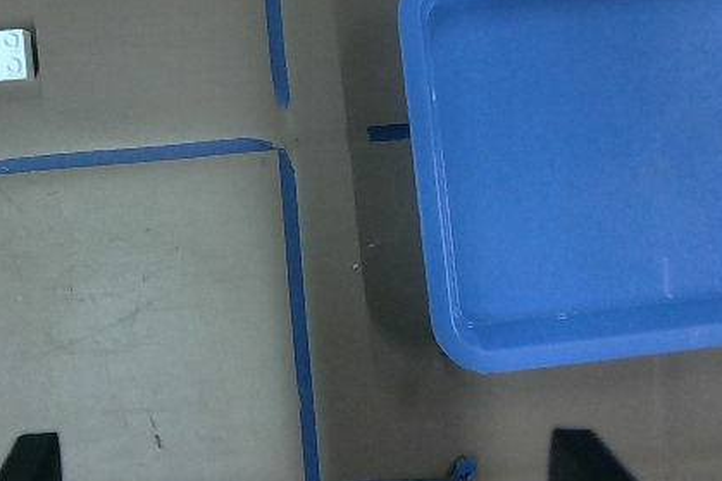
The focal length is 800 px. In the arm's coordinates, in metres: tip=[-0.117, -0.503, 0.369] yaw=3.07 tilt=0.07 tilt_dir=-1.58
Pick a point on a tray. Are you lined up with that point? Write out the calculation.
Tray: pixel (622, 150)
Spot straight below the gripper: (269, 215)
Error right in the image ≈ 0.236 m
Error up in the image ≈ 0.042 m
Image right, in the arm's axes = (cos(yaw), sin(yaw)) = (cos(3.07), sin(3.07)) = (-0.997, 0.072)
Image up, in the arm's axes = (-sin(yaw), cos(yaw)) = (-0.072, -0.997)
Move = error right · image right + error up · image up = 0.236 · (-0.997, 0.072) + 0.042 · (-0.072, -0.997) = (-0.238, -0.025) m
Goal = tip + move = (-0.117, -0.503) + (-0.238, -0.025) = (-0.355, -0.528) m
Distance to move = √((-0.238)² + (-0.025)²) = 0.239 m
Lined up (within 0.02 m)? 0.239 ≥ 0.02, so no
